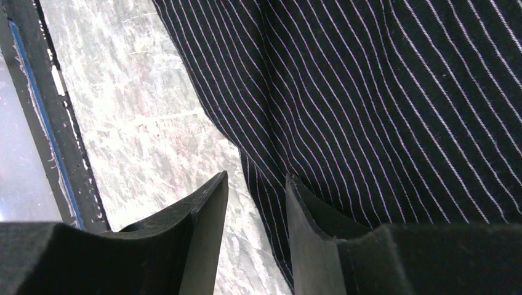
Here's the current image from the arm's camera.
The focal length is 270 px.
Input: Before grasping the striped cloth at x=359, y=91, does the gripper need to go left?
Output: no
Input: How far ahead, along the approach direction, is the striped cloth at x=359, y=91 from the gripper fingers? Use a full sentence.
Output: Looking down the gripper's axis, the fingertips are behind the striped cloth at x=359, y=91 by 1.1 centimeters.
